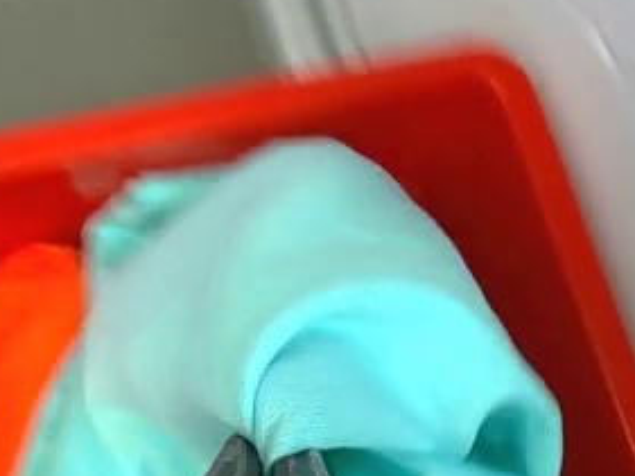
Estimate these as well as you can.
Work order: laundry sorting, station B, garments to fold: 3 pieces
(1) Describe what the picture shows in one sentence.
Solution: A crumpled teal cloth lies in a red bin next to something bright orange, with dark gripper tips at the bottom edge of the view.
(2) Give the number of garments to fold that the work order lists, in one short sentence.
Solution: The work order lists 3 pieces to fold.
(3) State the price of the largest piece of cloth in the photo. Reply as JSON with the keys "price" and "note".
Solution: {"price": null, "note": "The price can't be told from the photo."}
(4) Say the depth of the mint-teal t-shirt near column 324, row 350. A rough figure will do. Write numbers in words.
Solution: One hundred forty-nine millimetres
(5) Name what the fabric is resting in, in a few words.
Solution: A red plastic bin
